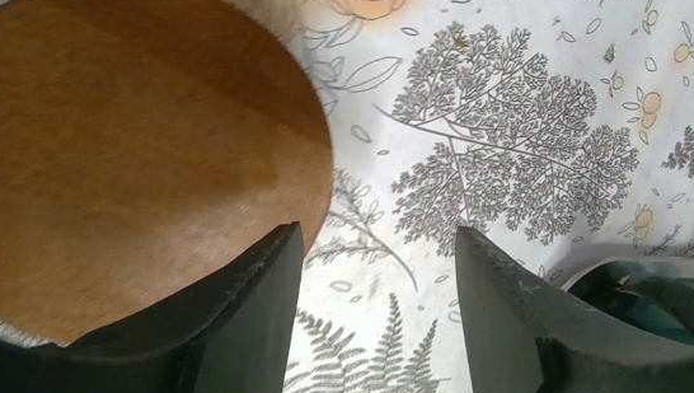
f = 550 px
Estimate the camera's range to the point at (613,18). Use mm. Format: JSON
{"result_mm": 200}
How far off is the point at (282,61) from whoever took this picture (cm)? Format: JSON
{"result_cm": 15.3}
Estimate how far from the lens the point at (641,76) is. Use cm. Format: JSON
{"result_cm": 21.7}
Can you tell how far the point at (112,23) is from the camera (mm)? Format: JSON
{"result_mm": 135}
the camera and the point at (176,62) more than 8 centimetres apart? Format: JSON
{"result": true}
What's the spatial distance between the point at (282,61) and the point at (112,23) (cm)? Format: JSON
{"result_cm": 4.4}
